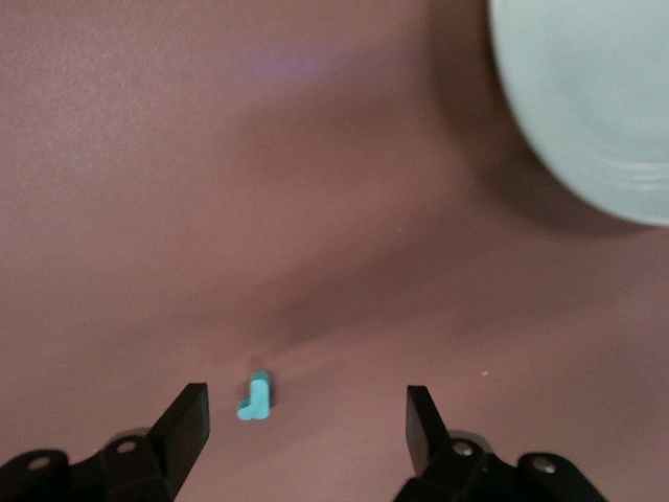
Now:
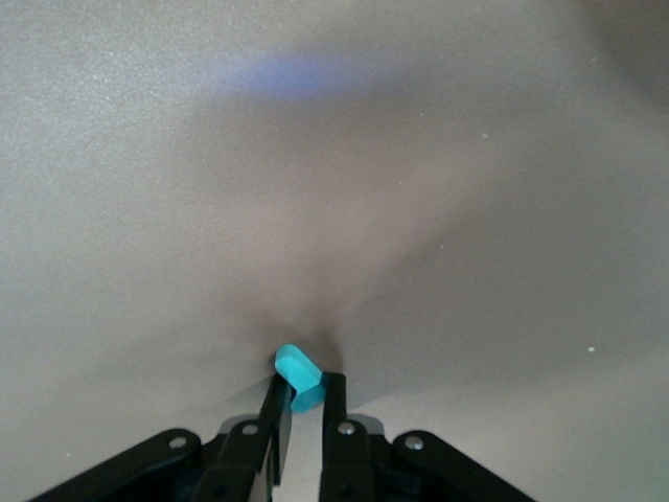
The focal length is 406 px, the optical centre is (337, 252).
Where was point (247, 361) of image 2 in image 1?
[232, 380]
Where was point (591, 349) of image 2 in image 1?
[485, 373]
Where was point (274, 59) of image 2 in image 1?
[255, 180]
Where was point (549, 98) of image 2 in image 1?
[443, 205]
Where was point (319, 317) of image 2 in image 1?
[285, 349]
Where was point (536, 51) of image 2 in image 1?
[433, 176]
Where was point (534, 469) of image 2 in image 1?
hidden
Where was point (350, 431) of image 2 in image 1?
on the gripper
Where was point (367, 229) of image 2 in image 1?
[319, 289]
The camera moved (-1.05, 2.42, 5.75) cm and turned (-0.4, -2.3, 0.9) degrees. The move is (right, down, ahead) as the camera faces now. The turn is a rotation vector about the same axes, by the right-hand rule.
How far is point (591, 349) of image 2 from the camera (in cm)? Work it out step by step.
Match in image 1: (485, 373)
Lens distortion: small
Corrected for the turn = (485, 373) rotated by (0.4, 2.3, -0.9) degrees = (505, 369)
Parallax in x = 505 - 591 = -86 px
Pixels from centre = 505 - 337 = 168 px
Depth = (focal length * move right - pixels from centre * move ahead) / parallax = (406 * (-1.05) - 168 * 5.75) / (-86) = (-426.3 - 966) / (-86) = -1392.3 / (-86) = 16.2 cm
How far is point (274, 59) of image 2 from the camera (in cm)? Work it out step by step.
Match in image 1: (255, 180)
Lens distortion: small
Corrected for the turn = (255, 180) rotated by (0.4, 2.3, -0.9) degrees = (271, 179)
Parallax in y = 179 - 59 = 120 px
Pixels from centre = 179 - 252 = -73 px
Depth = (focal length * move down - pixels from centre * move ahead) / parallax = (406 * 2.42 - (-73) * 5.75) / 120 = (982.52 - (-419.75)) / 120 = 1402.27 / 120 = 11.7 cm
